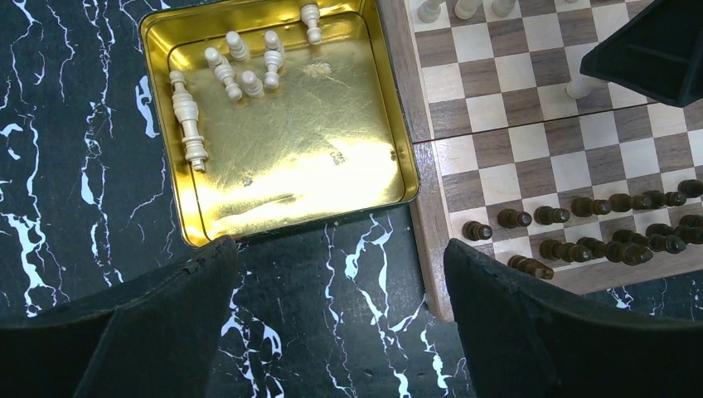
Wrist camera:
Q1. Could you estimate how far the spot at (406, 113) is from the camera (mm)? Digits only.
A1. 282

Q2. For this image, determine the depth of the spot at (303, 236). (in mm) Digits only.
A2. 300

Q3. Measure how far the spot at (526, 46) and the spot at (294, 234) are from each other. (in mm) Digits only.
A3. 246

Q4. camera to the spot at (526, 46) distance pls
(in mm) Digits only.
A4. 291

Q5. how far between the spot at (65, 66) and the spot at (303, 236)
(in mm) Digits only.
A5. 241

